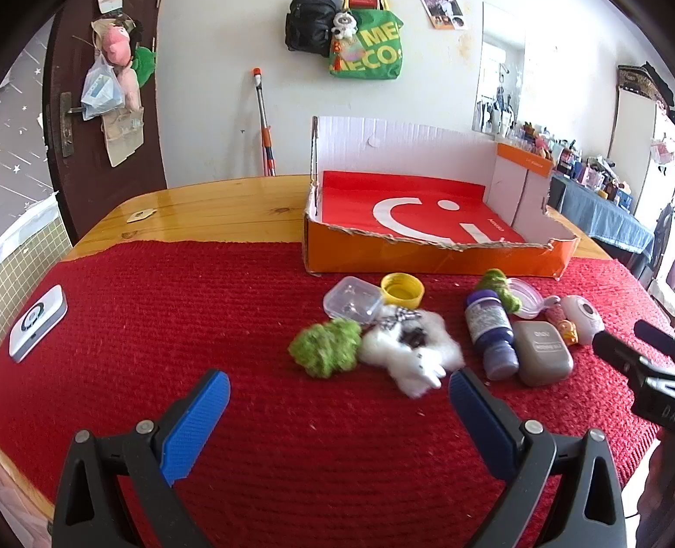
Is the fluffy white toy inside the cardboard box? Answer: No, it's outside the box.
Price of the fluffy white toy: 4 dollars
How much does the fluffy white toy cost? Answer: 4 dollars
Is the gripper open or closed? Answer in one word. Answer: Open
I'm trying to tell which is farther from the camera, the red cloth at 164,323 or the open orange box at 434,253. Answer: The open orange box.
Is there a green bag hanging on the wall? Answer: Yes, there is.
